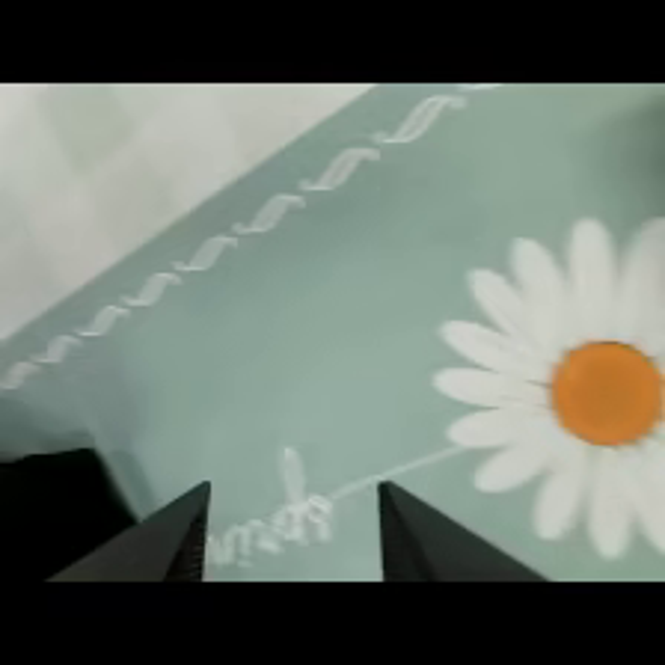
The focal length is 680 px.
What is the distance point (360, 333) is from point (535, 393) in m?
0.074

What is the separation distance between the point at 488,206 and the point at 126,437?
0.707ft

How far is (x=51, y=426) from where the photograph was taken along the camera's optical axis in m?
0.382

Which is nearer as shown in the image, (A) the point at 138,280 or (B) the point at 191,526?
(B) the point at 191,526

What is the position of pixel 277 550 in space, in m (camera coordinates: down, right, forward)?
(0.089, -0.005, 0.334)

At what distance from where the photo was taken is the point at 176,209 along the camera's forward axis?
31.2 cm

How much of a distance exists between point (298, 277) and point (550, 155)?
0.359 ft

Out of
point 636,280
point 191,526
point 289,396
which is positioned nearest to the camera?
point 191,526

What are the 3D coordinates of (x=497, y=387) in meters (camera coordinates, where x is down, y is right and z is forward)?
(0.007, 0.082, 0.268)

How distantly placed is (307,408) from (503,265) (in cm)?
10.5

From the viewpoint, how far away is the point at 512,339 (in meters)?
0.263

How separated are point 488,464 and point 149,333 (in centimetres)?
17.1

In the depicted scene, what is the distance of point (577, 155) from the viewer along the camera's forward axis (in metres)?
0.238

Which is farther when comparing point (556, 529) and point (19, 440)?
point (19, 440)

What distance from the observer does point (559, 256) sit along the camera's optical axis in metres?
0.248

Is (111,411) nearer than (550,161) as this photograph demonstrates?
No

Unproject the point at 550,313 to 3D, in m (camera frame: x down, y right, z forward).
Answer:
(-0.021, 0.098, 0.255)

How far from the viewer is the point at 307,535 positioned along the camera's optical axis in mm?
325

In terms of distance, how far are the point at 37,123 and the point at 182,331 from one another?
12.3cm

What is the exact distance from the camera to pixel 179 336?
1.079ft

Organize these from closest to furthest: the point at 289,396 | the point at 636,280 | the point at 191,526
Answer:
the point at 191,526 < the point at 636,280 < the point at 289,396

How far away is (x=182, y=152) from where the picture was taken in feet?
0.995

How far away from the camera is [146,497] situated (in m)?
0.364
